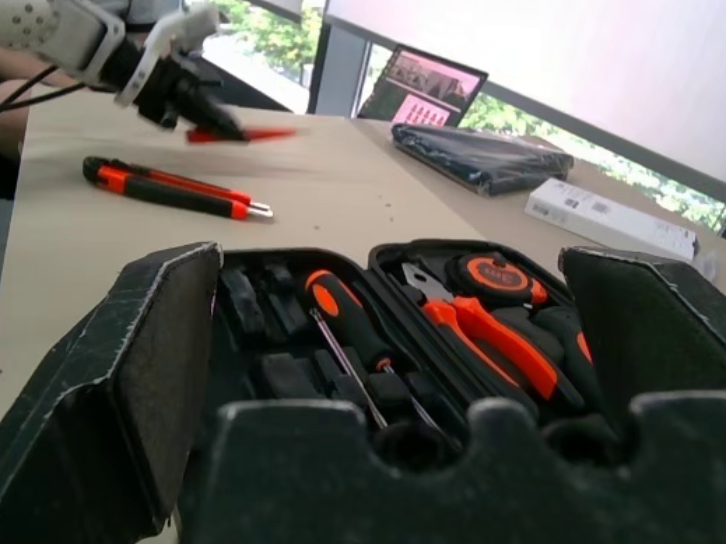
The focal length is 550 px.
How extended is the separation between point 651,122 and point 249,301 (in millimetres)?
764

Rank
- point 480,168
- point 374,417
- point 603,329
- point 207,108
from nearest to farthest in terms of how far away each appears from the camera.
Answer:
point 603,329, point 374,417, point 207,108, point 480,168

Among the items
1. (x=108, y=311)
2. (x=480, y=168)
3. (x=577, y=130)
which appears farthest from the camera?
(x=577, y=130)

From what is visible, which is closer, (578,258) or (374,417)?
(578,258)

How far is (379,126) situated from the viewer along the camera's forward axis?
830 millimetres

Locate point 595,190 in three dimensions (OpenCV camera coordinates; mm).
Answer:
(328, -115, 779)

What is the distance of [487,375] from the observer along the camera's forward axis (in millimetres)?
292

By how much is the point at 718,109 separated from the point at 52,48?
821mm

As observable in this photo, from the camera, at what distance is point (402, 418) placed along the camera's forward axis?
273mm

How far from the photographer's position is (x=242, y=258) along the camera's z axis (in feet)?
1.130

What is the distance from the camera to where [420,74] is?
1114 mm

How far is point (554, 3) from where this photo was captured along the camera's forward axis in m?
0.942

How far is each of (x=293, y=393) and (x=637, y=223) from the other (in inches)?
19.87

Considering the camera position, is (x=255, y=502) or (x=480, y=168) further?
(x=480, y=168)

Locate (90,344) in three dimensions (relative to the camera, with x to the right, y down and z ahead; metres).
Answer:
(-0.031, 0.008, 0.062)

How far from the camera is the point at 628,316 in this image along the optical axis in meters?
0.080

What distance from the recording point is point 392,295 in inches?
13.70

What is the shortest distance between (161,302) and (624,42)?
3.182ft

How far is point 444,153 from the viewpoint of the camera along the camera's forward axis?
0.669m

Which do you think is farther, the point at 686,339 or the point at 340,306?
the point at 340,306

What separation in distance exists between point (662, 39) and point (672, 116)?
0.117 m

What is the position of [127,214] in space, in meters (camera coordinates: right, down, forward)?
(-0.179, -0.044, 0.415)

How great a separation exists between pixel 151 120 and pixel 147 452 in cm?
48.3
